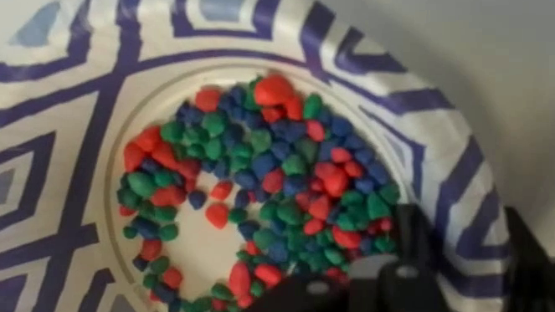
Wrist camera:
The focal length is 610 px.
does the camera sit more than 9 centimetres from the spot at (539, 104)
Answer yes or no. yes
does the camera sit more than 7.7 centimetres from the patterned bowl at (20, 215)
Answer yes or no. yes
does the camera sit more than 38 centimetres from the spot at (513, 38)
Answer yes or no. no
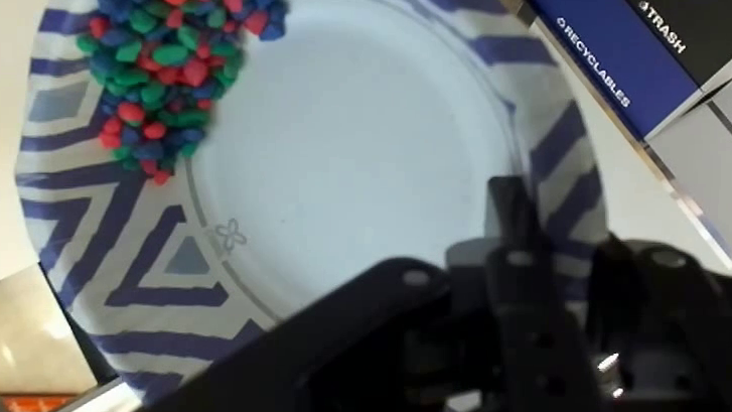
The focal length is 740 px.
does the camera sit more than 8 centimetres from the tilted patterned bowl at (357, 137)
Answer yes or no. yes
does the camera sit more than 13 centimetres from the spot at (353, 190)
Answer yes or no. yes
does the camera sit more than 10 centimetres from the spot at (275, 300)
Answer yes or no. yes
